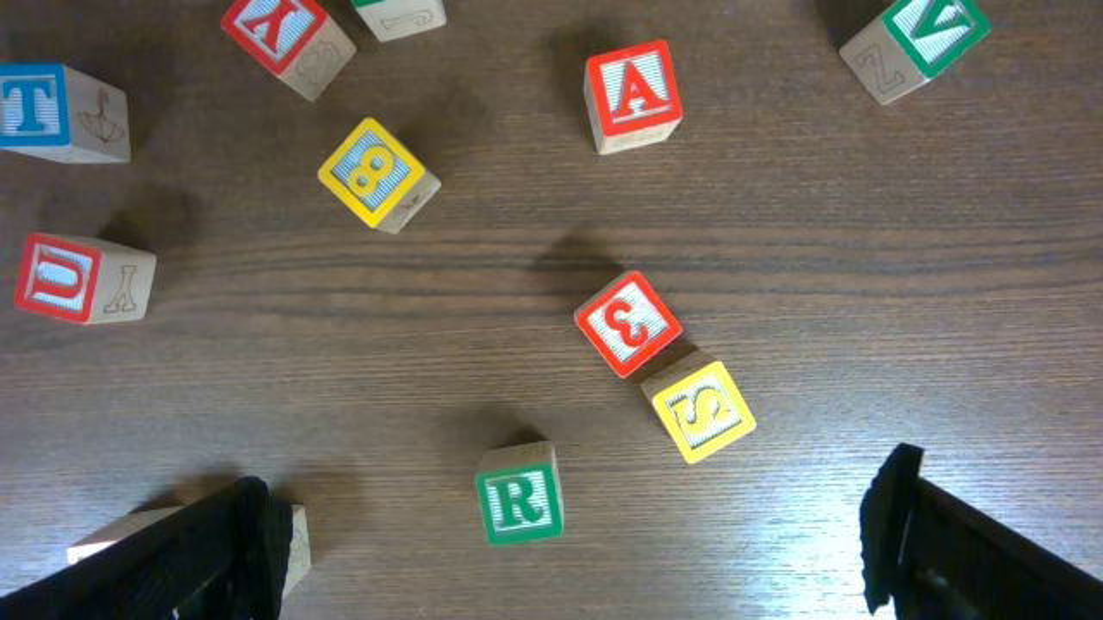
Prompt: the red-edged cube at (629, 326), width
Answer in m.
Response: 0.030 meters

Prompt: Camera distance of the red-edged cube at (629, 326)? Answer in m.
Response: 0.211 meters

